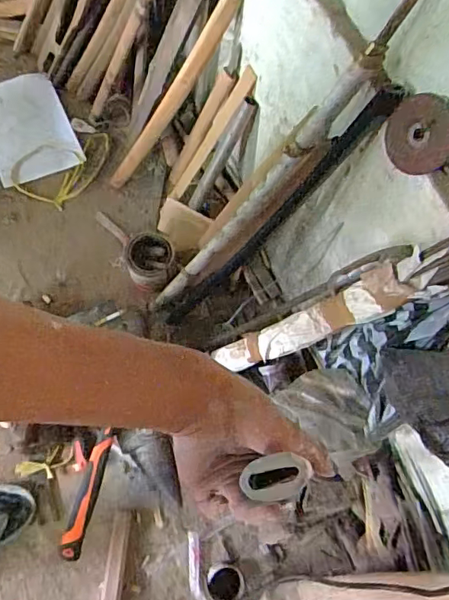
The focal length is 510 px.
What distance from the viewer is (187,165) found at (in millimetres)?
1284

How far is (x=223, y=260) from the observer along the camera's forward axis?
3.516 ft

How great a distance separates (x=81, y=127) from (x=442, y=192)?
1.03m

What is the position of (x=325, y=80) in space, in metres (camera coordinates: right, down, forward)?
(0.165, -0.357, 0.828)

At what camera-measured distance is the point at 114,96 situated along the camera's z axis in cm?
132.1

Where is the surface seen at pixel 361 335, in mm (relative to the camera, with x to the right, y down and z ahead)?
(238, 61, 899)

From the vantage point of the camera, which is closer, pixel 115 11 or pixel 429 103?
pixel 429 103

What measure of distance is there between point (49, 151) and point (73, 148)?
0.06m

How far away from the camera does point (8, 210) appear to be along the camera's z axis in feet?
4.21

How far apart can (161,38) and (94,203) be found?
16.98 inches

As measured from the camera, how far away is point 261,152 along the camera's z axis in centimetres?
111.6

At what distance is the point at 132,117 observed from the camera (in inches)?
51.56

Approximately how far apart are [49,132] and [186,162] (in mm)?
406

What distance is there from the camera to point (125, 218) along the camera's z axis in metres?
1.31

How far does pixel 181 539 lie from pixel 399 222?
2.454ft

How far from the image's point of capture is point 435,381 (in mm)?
707

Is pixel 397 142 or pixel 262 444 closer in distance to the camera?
pixel 262 444

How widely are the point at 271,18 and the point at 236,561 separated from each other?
1.04 meters

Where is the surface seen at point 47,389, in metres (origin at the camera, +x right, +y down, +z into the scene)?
(-0.092, 0.046, 0.263)

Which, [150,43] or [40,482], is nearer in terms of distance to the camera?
[40,482]

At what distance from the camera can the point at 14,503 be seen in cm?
99.8

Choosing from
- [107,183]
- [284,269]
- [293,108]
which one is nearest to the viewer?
[293,108]

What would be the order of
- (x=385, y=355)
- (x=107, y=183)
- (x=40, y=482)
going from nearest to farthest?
1. (x=385, y=355)
2. (x=40, y=482)
3. (x=107, y=183)
